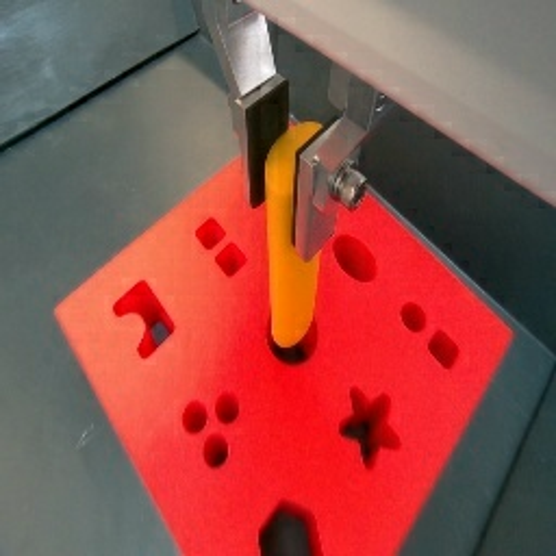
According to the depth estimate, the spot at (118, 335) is 225 mm from the camera.
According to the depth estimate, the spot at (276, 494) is 190 mm from the camera.
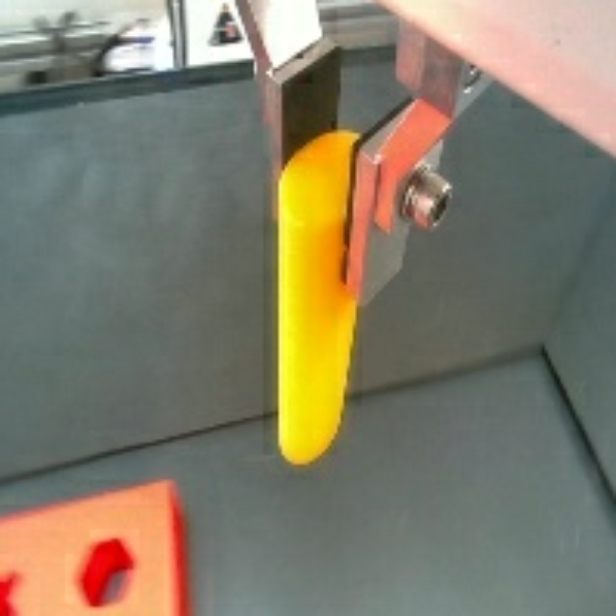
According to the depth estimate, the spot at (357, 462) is 406 mm from the camera.
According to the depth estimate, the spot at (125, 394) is 390 mm from the camera.
